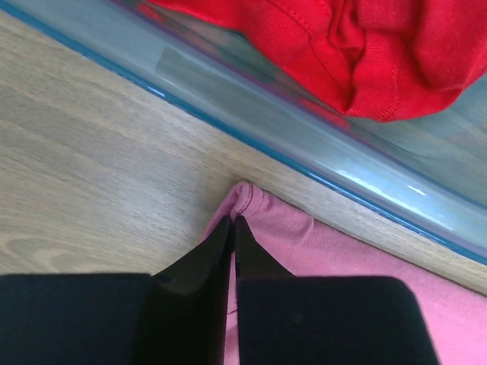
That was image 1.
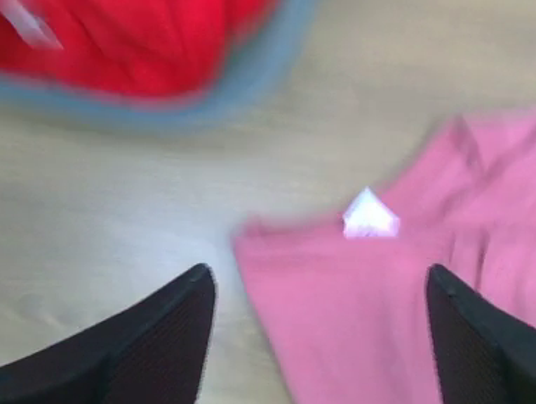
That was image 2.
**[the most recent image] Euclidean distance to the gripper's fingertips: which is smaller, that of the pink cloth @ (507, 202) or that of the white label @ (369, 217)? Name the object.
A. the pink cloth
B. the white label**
B

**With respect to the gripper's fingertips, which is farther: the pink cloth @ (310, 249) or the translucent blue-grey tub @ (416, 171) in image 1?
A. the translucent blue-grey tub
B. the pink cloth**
A

